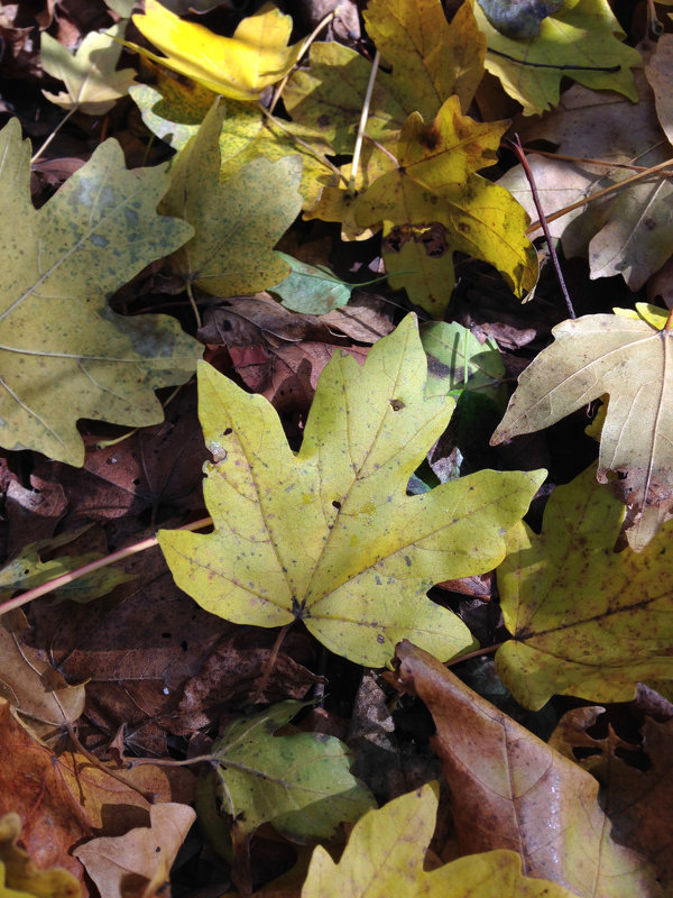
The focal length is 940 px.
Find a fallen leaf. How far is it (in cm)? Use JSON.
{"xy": [340, 511], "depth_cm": 18.3}
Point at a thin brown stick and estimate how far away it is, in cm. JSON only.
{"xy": [542, 221], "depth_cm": 22.0}
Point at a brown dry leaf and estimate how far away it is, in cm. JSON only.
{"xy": [131, 651], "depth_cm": 19.2}
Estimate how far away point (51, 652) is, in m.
0.192
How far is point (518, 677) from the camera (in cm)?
18.3
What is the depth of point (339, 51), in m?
0.236
